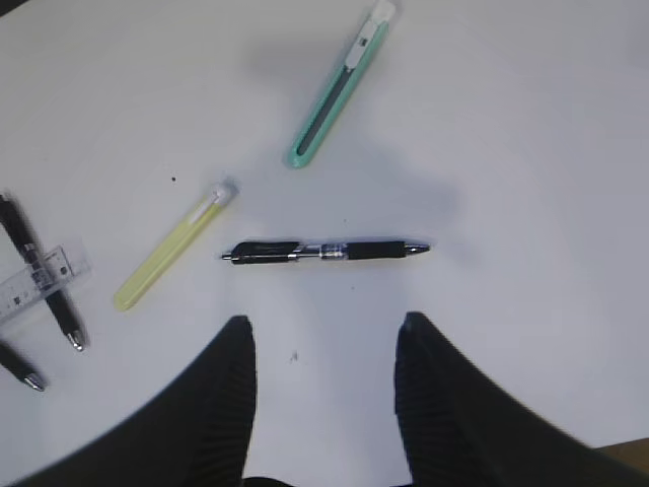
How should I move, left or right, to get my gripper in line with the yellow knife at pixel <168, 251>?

left

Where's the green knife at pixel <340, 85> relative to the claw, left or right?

right

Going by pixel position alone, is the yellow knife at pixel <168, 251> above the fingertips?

Yes

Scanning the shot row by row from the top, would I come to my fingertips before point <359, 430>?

Yes

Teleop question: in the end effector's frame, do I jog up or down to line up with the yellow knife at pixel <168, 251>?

down

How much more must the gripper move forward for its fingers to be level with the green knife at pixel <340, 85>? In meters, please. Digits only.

0.248

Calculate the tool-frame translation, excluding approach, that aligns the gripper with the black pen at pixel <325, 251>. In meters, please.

0.006 right / 0.082 down

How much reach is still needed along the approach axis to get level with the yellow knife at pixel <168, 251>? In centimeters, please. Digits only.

22.7

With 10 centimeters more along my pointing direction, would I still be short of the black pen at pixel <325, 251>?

Yes

